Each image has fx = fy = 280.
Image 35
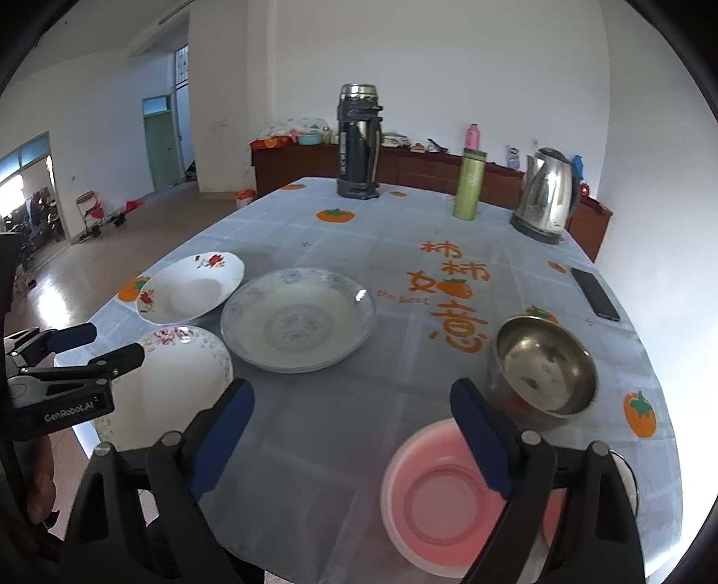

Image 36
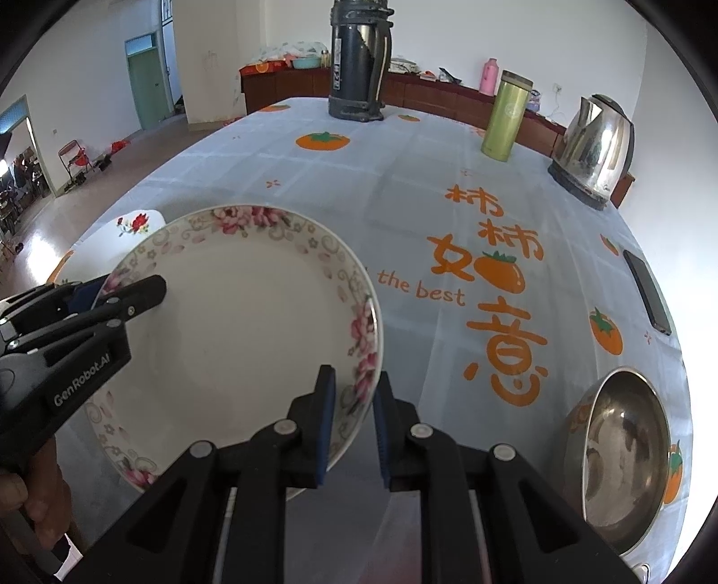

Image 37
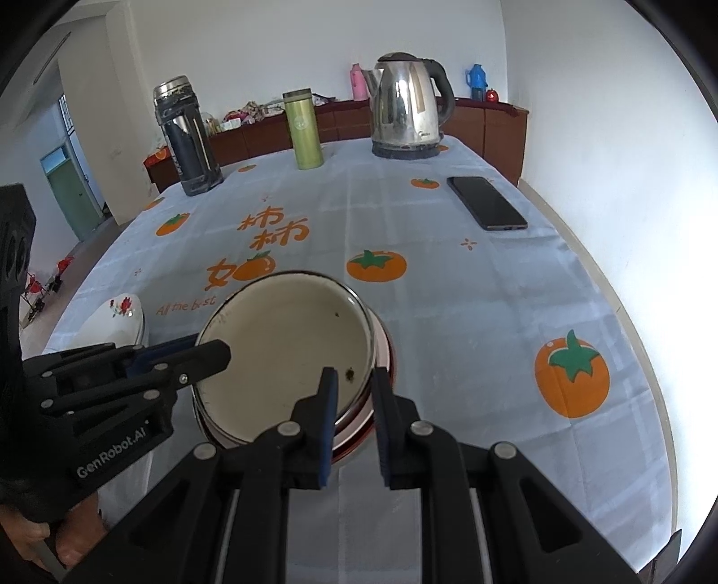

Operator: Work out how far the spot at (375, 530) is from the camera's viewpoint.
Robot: 5.1 in or so.
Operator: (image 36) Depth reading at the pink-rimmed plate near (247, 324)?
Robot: Roughly 5.9 in.
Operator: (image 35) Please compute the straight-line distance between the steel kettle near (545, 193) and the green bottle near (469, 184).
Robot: 8.4 in
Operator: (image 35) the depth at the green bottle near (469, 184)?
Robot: Close to 22.8 in.
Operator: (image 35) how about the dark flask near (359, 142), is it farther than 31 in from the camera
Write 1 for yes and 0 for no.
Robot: 0
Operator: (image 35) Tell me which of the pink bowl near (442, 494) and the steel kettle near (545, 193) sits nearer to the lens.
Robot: The pink bowl is closer.
